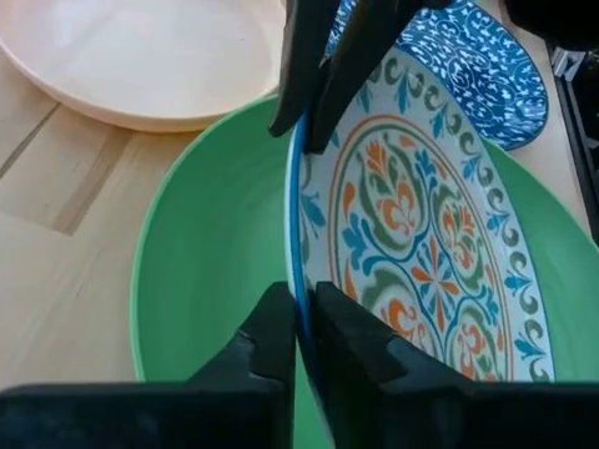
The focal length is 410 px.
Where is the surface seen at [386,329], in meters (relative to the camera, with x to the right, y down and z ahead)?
(0.016, 0.020, 0.077)

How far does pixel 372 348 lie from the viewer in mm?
69

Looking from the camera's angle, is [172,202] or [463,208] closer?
[172,202]

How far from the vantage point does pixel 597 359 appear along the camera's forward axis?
22.5cm

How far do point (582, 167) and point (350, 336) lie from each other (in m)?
0.373

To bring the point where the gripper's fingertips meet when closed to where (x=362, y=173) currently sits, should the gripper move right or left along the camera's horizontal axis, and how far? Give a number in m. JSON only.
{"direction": "right", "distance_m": 0.022}

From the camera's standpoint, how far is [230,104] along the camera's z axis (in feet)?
0.845

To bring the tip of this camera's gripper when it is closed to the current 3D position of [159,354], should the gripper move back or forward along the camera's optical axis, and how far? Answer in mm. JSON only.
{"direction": "forward", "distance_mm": 37}

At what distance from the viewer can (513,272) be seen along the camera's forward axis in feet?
0.697

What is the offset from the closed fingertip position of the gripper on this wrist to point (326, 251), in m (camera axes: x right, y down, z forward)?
(0.007, -0.012, 0.016)

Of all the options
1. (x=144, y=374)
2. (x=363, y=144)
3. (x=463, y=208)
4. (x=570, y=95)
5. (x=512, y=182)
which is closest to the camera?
(x=144, y=374)

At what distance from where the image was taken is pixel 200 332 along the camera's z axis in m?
0.170

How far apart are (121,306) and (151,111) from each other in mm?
120

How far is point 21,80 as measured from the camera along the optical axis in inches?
8.46

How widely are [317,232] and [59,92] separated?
16.5 centimetres

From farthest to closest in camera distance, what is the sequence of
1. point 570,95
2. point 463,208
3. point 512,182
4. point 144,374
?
point 570,95 → point 512,182 → point 463,208 → point 144,374

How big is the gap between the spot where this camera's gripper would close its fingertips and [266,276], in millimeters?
94

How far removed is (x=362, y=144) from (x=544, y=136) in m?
0.280

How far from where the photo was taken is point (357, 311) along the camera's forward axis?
8.6 cm

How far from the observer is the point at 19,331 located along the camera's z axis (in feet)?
0.508

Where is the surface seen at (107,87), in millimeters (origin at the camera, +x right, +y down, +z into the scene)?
(-114, -81, 232)

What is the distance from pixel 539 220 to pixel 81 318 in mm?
259

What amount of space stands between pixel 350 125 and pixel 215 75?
152mm

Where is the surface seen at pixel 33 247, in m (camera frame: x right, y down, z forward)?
(-0.121, 0.010, 0.173)

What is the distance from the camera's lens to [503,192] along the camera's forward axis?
21.9 centimetres

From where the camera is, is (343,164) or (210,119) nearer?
(343,164)
